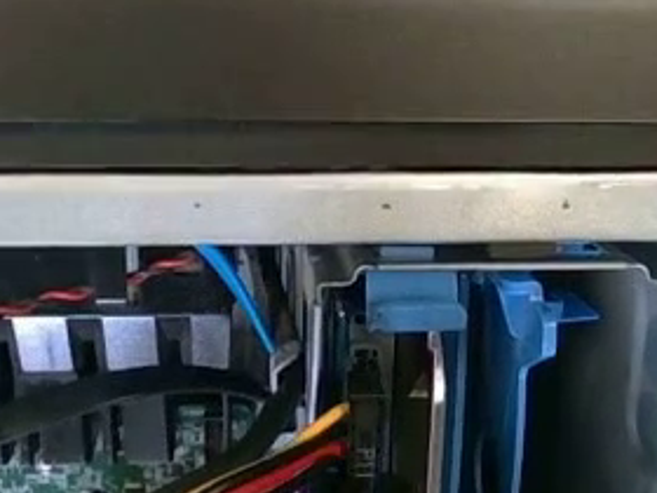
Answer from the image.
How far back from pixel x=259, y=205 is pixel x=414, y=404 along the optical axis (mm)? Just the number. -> 33
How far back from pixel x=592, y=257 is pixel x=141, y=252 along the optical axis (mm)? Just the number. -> 40
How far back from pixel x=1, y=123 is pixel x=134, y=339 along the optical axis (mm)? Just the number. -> 86
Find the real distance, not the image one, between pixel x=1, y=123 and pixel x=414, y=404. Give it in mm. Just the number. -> 88
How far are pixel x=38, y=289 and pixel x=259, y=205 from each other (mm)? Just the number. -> 85
